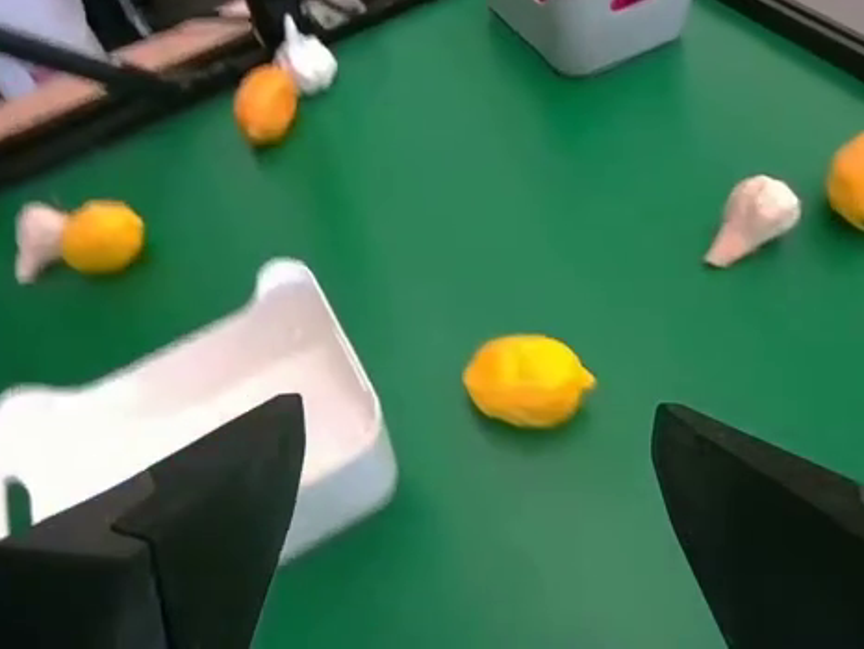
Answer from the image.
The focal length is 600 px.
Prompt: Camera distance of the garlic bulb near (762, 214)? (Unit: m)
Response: Around 0.367 meters.

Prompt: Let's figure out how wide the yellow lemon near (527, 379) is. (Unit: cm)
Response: About 6.3 centimeters, judging by the image.

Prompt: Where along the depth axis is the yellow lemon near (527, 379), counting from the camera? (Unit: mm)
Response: I'd say 322 millimeters.

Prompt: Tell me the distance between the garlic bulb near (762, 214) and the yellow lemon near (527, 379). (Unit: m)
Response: ~0.185 meters

